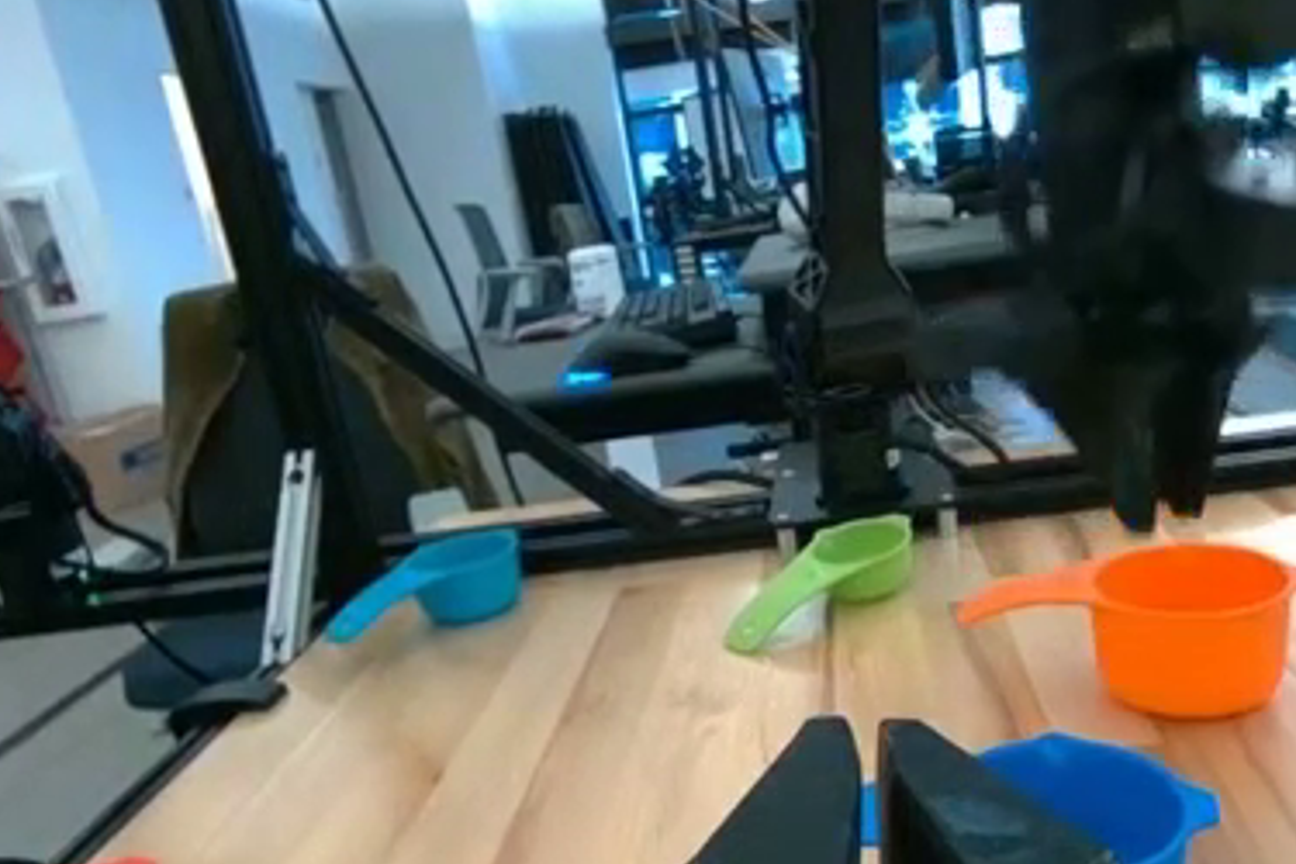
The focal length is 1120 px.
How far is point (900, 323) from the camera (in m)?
0.698
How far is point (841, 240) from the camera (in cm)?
66.8
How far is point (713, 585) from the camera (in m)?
0.711
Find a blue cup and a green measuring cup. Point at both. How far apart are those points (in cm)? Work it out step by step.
Blue cup: pixel (457, 575), depth ≈ 69.4 cm
Green measuring cup: pixel (858, 561), depth ≈ 63.6 cm
Difference across the image ≈ 24.3 cm
Depth difference = 69.4 - 63.6 = 5.8 cm
Total distance = √(difference across the image² + depth difference²) = √(24.3² + 5.8²) = 25.0 cm
